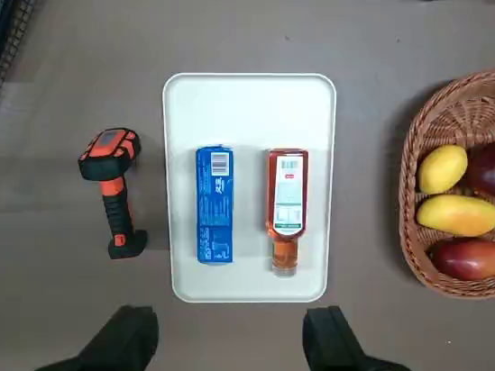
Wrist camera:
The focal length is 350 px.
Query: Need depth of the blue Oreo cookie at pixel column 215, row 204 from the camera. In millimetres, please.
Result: 517 millimetres
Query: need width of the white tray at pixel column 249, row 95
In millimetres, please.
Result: 269 millimetres
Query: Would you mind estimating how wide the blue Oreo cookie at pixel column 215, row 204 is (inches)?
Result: 2.1 inches
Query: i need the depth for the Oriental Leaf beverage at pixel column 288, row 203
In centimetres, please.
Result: 51.3 centimetres
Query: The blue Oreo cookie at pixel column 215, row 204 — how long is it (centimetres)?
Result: 17.5 centimetres
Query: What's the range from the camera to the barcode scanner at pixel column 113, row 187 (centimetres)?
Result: 48.8 centimetres
